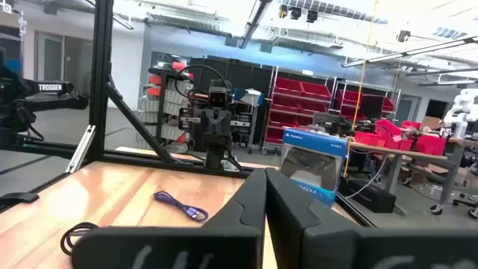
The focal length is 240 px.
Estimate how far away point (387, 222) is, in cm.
233.5
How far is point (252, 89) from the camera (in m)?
4.049
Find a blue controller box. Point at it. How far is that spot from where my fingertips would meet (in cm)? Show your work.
Where the fingertips would meet: pixel (263, 176), depth ≈ 10.9 cm
Blue controller box: pixel (314, 152), depth ≈ 64.1 cm
Ahead = object depth − fingertip depth = 64.1 − 10.9 = 53.2 cm
Right of the fingertips ≈ 18.8 cm
Down from the fingertips ≈ 2.6 cm
Straight-line distance = √(ahead² + right² + down²) = √(53.2² + 18.8² + 2.6²) = 56.5 cm
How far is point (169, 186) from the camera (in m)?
0.615
